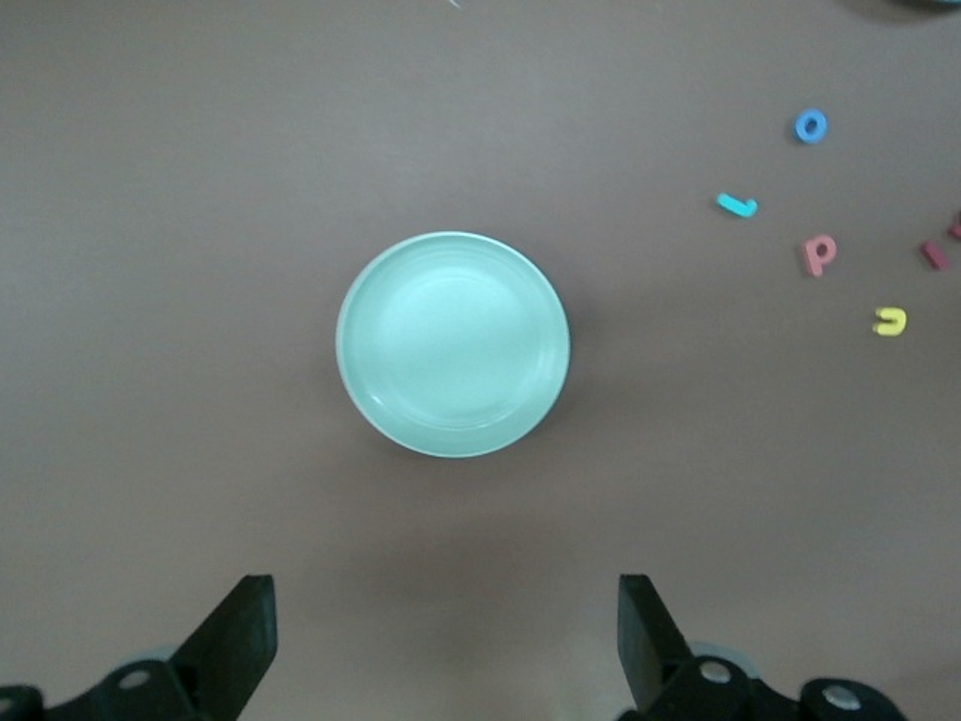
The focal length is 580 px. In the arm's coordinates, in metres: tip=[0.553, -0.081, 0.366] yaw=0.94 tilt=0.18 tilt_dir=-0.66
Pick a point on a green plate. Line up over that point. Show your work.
Green plate: at (452, 323)
Going straight down, the gripper lands at: (474, 329)
Gap right in the image ~ -0.019 m
Gap up in the image ~ 0.006 m
Image right, in the arm's axes = (cos(yaw), sin(yaw)) = (cos(0.94), sin(0.94)) = (0.590, 0.808)
Image up, in the arm's axes = (-sin(yaw), cos(yaw)) = (-0.808, 0.590)
Move = gap right * image right + gap up * image up = -0.019 * (0.590, 0.808) + 0.006 * (-0.808, 0.590) = (-0.016, -0.012) m
New position = tip + move = (0.553, -0.081) + (-0.016, -0.012) = (0.537, -0.093) m
Length of the move = sqrt((-0.016)**2 + (-0.012)**2) = 0.02000 m
Lined up to begin with (within 0.02 m)? 0.02000 >= 0.02, so no
